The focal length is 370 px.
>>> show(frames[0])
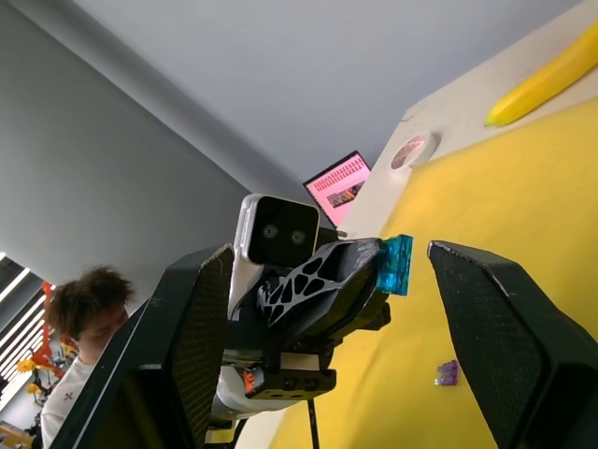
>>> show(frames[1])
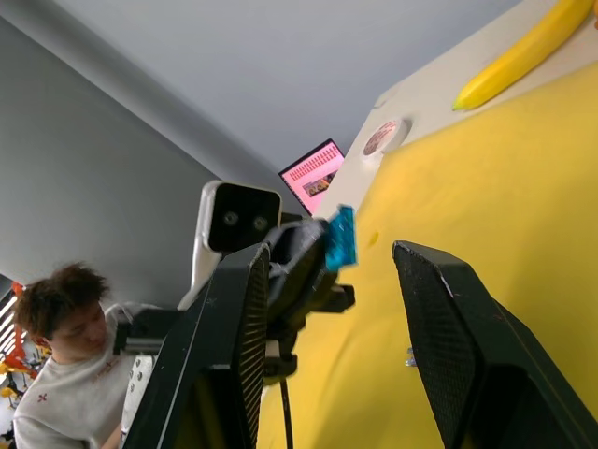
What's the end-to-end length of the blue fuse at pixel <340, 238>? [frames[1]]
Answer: 2.1 centimetres
